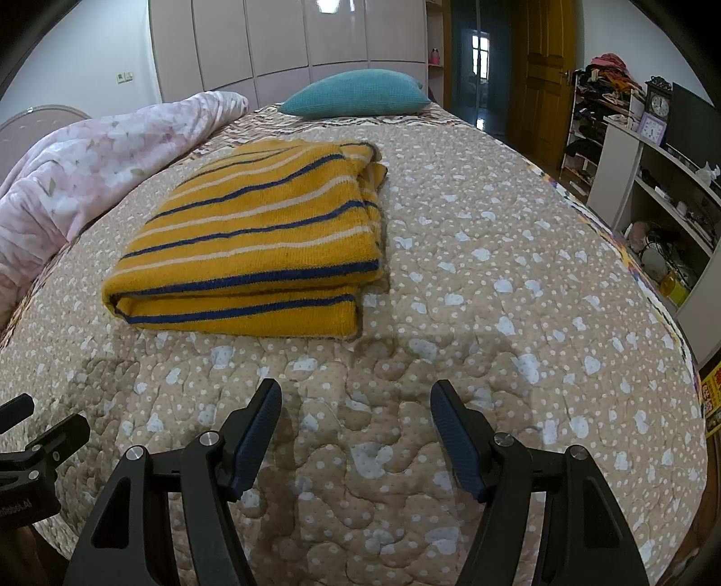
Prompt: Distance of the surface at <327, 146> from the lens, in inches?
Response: 6.6 inches

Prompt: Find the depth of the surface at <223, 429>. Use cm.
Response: 7.9 centimeters

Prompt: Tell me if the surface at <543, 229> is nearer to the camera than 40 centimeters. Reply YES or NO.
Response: YES

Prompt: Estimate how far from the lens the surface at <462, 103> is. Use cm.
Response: 228.9 centimeters

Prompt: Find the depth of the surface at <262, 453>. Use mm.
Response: 84 millimeters

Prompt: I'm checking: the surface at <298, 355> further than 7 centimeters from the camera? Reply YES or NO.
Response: YES

